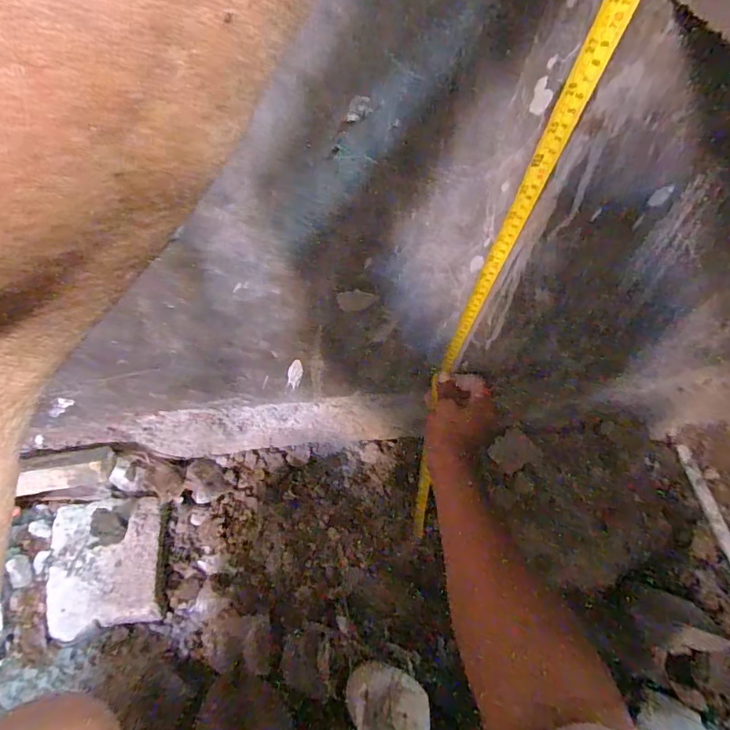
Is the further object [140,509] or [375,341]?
[140,509]

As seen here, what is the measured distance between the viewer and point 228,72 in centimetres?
9.8

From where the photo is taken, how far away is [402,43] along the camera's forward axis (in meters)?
0.26

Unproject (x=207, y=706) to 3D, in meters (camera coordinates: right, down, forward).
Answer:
(-0.221, 0.477, 0.656)

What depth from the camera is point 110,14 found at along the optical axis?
0.07 m

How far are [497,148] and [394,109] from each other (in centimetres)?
8.5

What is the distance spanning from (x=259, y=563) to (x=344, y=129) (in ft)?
2.13

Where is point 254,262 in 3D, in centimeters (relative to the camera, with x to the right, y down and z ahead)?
(-9.5, -8.9, 40.1)

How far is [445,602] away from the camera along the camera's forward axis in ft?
2.64

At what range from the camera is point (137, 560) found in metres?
0.68

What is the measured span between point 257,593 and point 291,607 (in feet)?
0.19

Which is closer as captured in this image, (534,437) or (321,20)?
(321,20)

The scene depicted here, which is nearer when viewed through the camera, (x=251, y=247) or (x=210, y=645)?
(x=251, y=247)

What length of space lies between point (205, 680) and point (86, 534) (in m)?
0.27

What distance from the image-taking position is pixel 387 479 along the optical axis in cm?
82.6

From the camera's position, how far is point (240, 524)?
74.8cm

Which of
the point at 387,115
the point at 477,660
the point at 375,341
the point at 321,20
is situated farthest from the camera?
the point at 477,660

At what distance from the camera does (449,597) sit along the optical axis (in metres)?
0.81

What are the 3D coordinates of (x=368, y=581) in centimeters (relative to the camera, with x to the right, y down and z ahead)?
(0.6, 35.9, 78.3)

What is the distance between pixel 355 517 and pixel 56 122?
2.581ft

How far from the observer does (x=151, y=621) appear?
26.77 inches

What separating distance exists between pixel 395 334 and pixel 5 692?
0.71 metres

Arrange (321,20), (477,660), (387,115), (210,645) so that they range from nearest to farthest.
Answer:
(321,20) < (387,115) < (210,645) < (477,660)
